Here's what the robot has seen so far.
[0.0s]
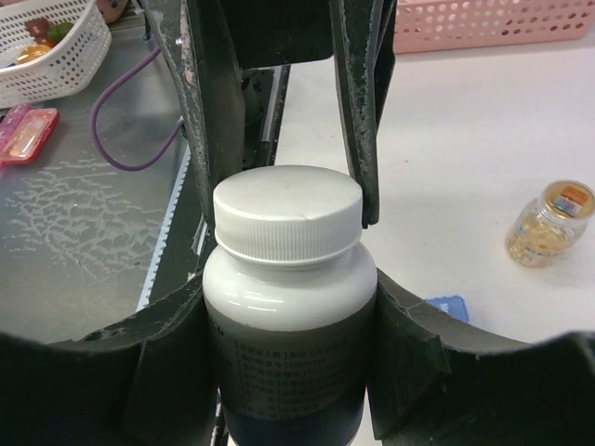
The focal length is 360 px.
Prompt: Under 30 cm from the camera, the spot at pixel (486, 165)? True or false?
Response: False

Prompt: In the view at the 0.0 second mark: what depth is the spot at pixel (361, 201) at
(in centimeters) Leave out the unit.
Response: 9.1

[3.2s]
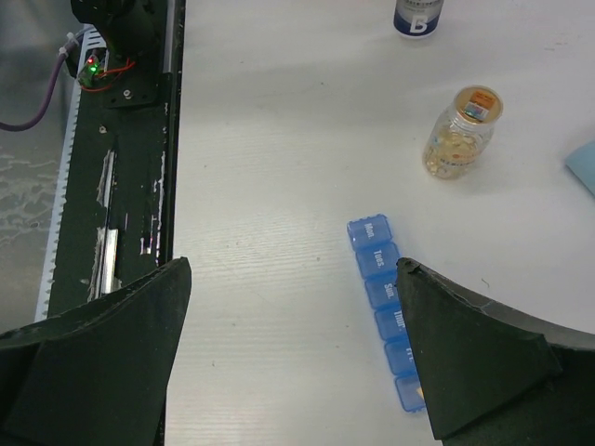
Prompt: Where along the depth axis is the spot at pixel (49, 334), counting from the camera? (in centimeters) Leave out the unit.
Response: 7.3

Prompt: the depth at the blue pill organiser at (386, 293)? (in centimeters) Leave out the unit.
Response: 32.4

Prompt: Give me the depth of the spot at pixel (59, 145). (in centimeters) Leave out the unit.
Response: 43.3

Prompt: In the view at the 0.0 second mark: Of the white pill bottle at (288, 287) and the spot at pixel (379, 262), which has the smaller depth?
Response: white pill bottle at (288, 287)

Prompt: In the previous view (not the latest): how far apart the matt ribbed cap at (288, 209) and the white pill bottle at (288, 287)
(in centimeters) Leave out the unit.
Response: 1.9

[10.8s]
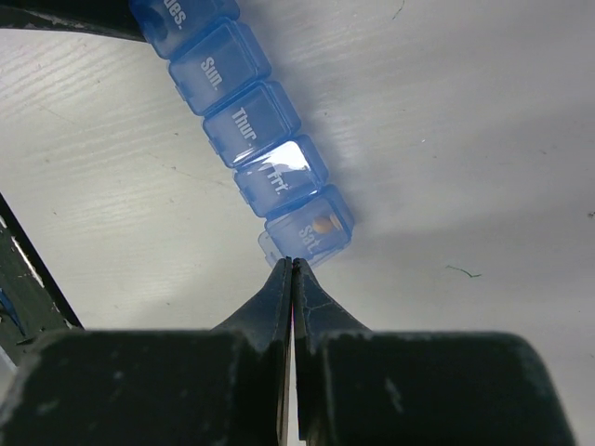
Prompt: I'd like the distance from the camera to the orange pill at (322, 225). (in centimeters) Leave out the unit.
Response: 17.9

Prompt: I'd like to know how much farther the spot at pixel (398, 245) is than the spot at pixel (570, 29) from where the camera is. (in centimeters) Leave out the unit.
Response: 5.9

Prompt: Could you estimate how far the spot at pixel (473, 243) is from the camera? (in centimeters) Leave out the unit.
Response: 18.1

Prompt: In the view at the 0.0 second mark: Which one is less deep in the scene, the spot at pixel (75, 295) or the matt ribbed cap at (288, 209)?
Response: matt ribbed cap at (288, 209)

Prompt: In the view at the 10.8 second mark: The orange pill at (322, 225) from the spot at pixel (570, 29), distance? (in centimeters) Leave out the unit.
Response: 12.5

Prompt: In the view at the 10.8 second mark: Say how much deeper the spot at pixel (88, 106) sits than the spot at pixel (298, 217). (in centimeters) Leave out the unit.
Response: 3.6

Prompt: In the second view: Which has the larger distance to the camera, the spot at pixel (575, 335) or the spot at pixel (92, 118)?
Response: spot at pixel (92, 118)

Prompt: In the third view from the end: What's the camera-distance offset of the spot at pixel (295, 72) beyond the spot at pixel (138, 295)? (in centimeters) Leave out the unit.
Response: 14.8

